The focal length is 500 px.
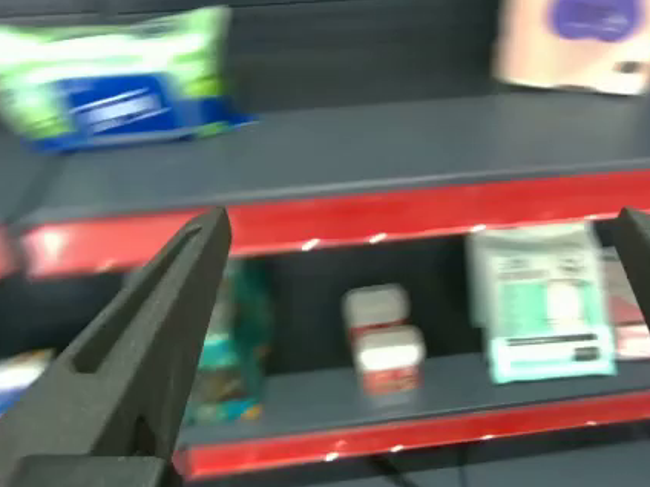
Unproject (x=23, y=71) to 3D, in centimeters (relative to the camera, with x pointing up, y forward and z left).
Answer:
(15.6, 48.6, 26.8)

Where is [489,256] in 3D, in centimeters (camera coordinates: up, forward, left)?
(-1.9, 73.8, -25.2)

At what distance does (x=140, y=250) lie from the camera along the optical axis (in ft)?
1.525

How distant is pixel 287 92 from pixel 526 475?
2.945 feet

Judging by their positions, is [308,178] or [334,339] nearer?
[308,178]

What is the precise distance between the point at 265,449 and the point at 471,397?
1.002 ft

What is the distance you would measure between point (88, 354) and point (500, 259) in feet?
2.338

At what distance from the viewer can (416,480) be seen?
1.007 metres

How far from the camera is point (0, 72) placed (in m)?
0.490

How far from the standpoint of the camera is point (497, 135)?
44.7 cm

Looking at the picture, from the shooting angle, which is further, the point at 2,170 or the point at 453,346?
the point at 453,346

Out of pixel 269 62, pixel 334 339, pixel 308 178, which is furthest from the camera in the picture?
pixel 334 339

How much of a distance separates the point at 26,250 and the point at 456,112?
0.416m

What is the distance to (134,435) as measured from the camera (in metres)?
0.085

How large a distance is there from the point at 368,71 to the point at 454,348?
1.442ft

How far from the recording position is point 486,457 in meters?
1.016

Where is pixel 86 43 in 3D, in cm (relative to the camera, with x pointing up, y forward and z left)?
(17.5, 46.3, 20.5)

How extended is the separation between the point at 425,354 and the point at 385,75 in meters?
0.427

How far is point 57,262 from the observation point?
48.3 centimetres

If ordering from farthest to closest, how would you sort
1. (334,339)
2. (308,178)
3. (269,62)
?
(334,339)
(269,62)
(308,178)

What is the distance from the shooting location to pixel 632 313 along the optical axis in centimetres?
73.2

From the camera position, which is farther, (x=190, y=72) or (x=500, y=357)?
(x=500, y=357)

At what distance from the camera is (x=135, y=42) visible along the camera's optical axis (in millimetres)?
457
